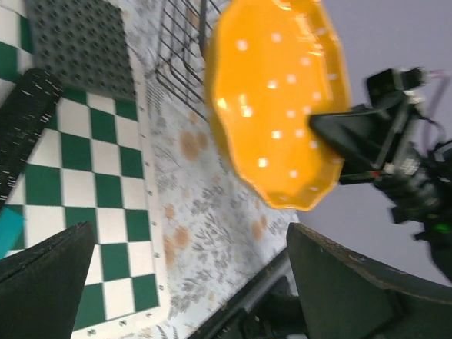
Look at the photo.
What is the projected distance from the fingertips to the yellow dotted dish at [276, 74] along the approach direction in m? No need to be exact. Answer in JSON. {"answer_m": 0.17}
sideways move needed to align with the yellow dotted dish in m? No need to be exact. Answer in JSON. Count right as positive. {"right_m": 0.07}
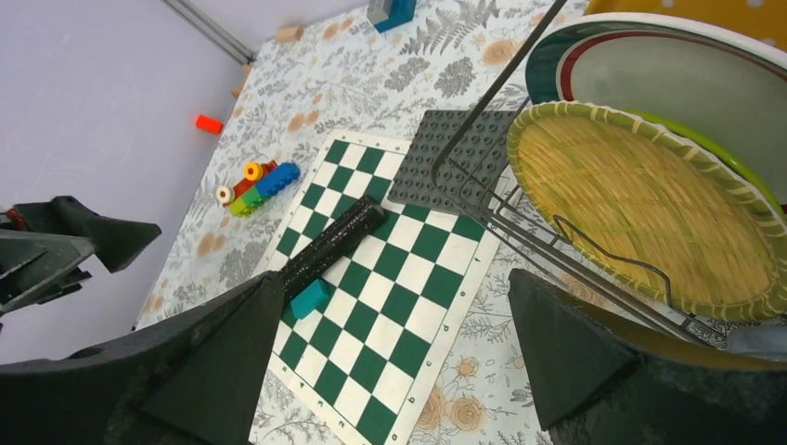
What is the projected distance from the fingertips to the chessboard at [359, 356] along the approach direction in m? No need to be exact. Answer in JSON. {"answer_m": 0.09}
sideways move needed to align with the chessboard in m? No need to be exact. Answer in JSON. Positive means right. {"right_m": -0.04}
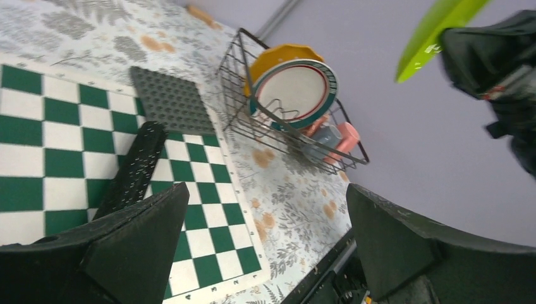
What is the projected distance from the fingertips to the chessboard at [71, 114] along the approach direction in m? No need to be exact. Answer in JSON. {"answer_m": 0.17}
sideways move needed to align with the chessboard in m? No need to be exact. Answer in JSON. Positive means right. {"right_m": -0.25}
